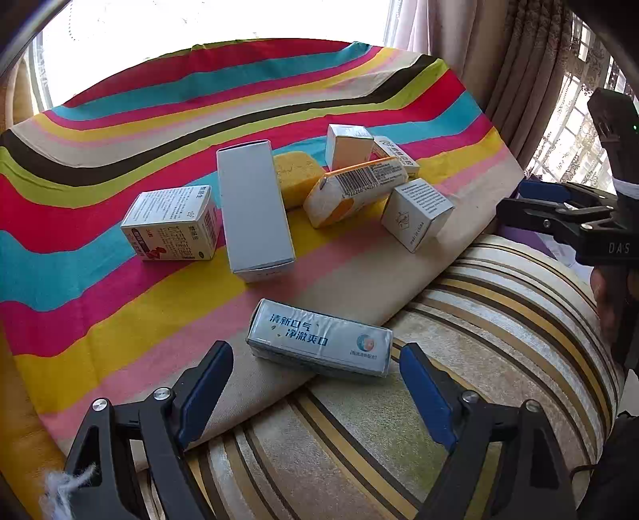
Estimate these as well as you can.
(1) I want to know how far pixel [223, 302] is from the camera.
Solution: Seen from the camera, pixel [223, 302] lies at a depth of 6.0 inches.
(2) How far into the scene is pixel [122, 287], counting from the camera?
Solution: From the lens, pixel [122, 287] is about 5.9 inches away.
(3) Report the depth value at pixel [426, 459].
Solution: From the lens, pixel [426, 459] is about 3.4 inches away.
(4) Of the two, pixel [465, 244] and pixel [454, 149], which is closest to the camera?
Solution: From the camera's viewpoint, the closer of pixel [465, 244] and pixel [454, 149] is pixel [465, 244].
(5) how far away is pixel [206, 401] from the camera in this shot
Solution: Pixel [206, 401] lies at roughly 3.1 inches from the camera.
